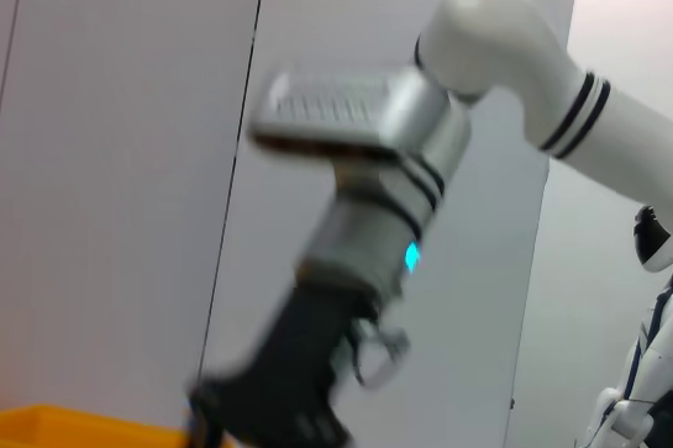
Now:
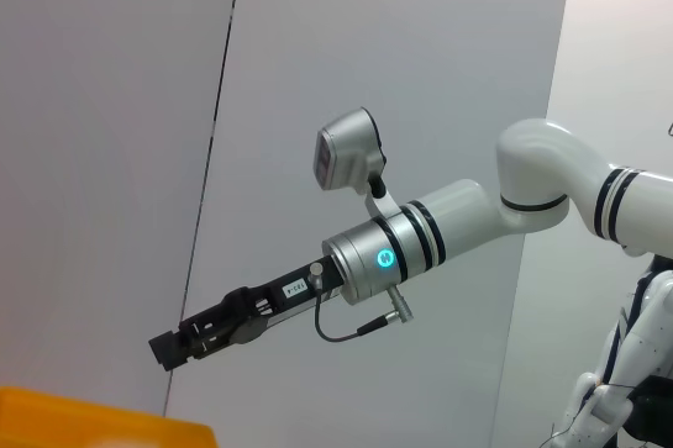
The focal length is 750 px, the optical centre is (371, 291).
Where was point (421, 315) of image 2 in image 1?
[433, 333]
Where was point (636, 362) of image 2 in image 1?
[656, 377]
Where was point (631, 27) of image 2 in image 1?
[647, 45]
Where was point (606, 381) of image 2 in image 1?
[627, 397]
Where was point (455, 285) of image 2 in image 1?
[465, 305]
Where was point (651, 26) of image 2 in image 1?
[667, 44]
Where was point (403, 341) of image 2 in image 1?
[416, 358]
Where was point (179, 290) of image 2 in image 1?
[203, 312]
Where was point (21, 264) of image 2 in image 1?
[56, 291]
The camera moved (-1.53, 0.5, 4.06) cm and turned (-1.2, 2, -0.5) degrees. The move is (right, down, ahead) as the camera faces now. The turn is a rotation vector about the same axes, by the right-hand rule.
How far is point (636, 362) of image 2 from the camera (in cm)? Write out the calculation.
Same point in image 1: (656, 377)
Lens distortion: small
Corrected for the turn = (656, 377) rotated by (1.2, -2, 0.5) degrees = (625, 362)
Parallax in x = 625 - 636 = -11 px
Pixels from centre = 625 - 371 = 254 px
Depth = (focal length × move right - pixels from centre × move ahead) / parallax = (750 × (-1.53) - 254 × 4.06) / (-11) = (-1147.5 - 1031.24) / (-11) = -2178.74 / (-11) = 198.1 cm
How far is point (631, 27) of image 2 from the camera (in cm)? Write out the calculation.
Same point in image 1: (647, 45)
Lens distortion: small
Corrected for the turn = (647, 45) rotated by (1.2, -2, 0.5) degrees = (622, 33)
Parallax in x = 622 - 631 = -9 px, too small to triangulate
Depth by eye ≈ 245.1 cm
